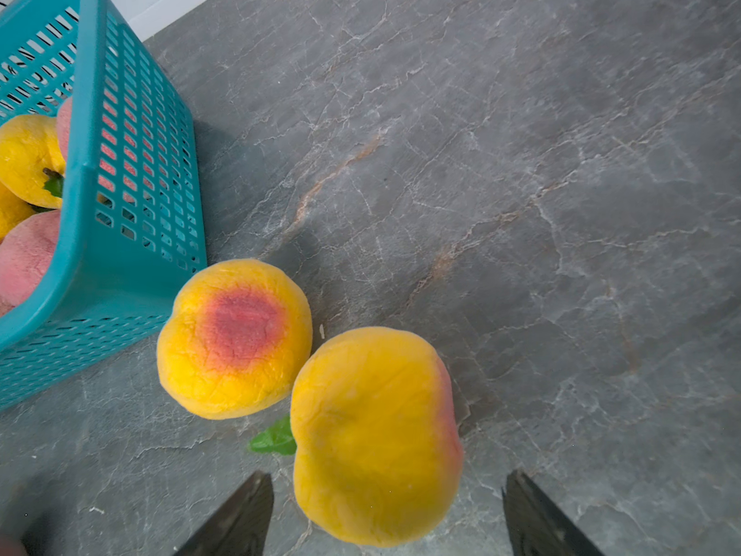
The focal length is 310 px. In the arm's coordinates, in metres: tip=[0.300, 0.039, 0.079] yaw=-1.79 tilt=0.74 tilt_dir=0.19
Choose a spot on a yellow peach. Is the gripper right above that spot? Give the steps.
Yellow peach: pixel (236, 334)
Spot straight below the gripper: (403, 443)
Gap right in the image ≈ -0.079 m
Gap up in the image ≈ 0.035 m
Image right, in the arm's axes = (cos(yaw), sin(yaw)) = (cos(-1.79), sin(-1.79)) = (-0.217, -0.976)
Image up, in the arm's axes = (-sin(yaw), cos(yaw)) = (0.976, -0.217)
Move = gap right × image right + gap up × image up = -0.079 × (-0.217, -0.976) + 0.035 × (0.976, -0.217) = (0.051, 0.070) m
Goal = tip + move = (0.300, 0.039) + (0.051, 0.070) = (0.351, 0.109) m
Distance to move = √(0.051² + 0.070²) = 0.087 m
Lined up (within 0.02 m)? 0.087 ≥ 0.02, so no
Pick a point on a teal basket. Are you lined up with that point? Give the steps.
Teal basket: pixel (57, 49)
Spot straight below the gripper: (403, 443)
Gap right in the image ≈ -0.293 m
Gap up in the image ≈ 0.248 m
Image right, in the arm's axes = (cos(yaw), sin(yaw)) = (cos(-1.79), sin(-1.79)) = (-0.217, -0.976)
Image up, in the arm's axes = (-sin(yaw), cos(yaw)) = (0.976, -0.217)
Move = gap right × image right + gap up × image up = -0.293 × (-0.217, -0.976) + 0.248 × (0.976, -0.217) = (0.306, 0.232) m
Goal = tip + move = (0.300, 0.039) + (0.306, 0.232) = (0.606, 0.271) m
Distance to move = √(0.306² + 0.232²) = 0.384 m
Lined up (within 0.02 m)? 0.384 ≥ 0.02, so no
